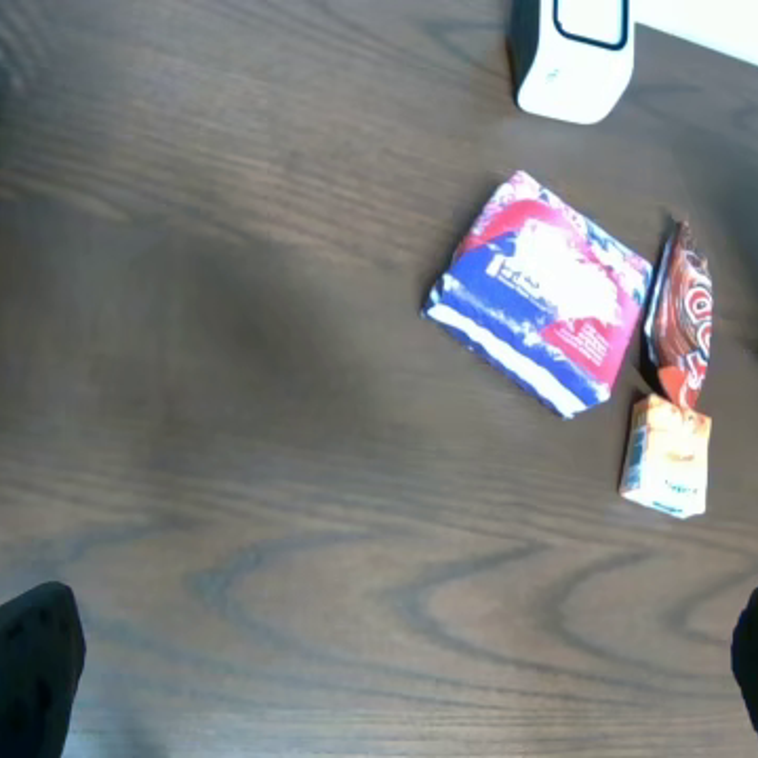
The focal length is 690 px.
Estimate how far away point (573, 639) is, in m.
0.434
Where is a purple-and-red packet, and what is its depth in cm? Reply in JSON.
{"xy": [540, 291], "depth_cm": 44.9}
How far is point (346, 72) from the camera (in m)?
0.528
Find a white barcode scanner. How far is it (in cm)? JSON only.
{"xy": [573, 34], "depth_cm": 53.3}
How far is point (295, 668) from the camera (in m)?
0.373
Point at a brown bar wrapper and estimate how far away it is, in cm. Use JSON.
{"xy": [681, 304], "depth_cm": 52.1}
